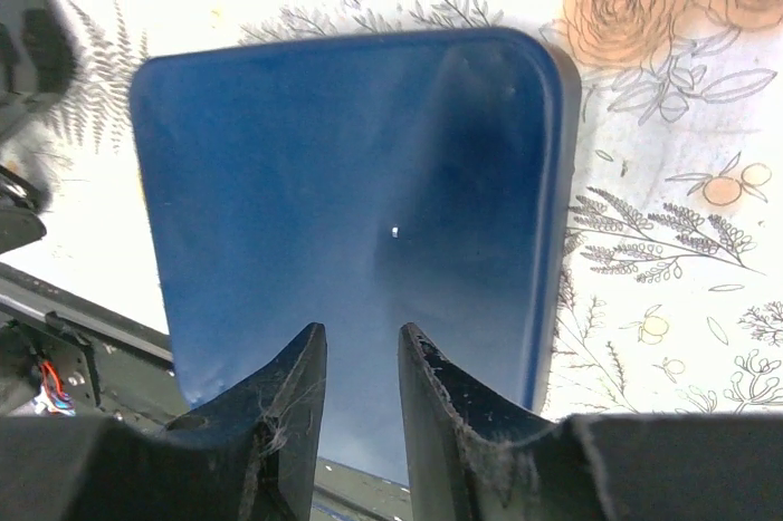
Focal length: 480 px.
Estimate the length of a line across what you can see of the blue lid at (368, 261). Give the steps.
Physical size ~ 17.9 cm
Opposite edges: (350, 38), (386, 477)
Size in pixels = sqrt((386 - 350)**2 + (477 - 38)**2) = 440 px
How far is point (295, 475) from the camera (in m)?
0.09
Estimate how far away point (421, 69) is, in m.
0.15
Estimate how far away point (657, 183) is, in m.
0.19
